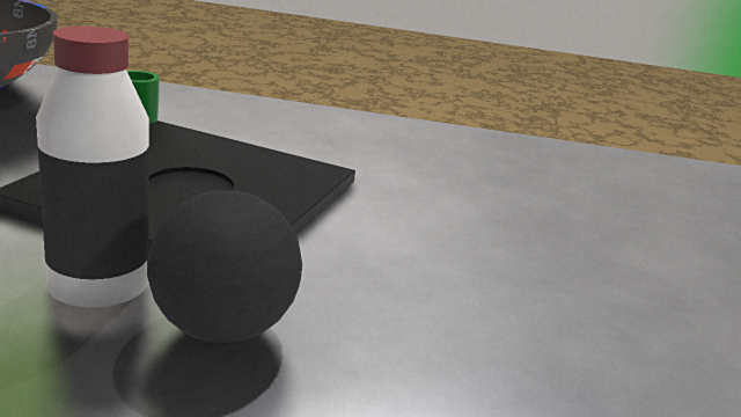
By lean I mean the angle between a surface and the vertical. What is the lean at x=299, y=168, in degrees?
Approx. 90 deg.
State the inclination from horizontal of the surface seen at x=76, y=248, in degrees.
Approx. 90 deg.
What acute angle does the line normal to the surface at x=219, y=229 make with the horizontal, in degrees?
Approx. 54 deg.
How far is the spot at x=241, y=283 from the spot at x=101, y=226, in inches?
Approx. 3 in.
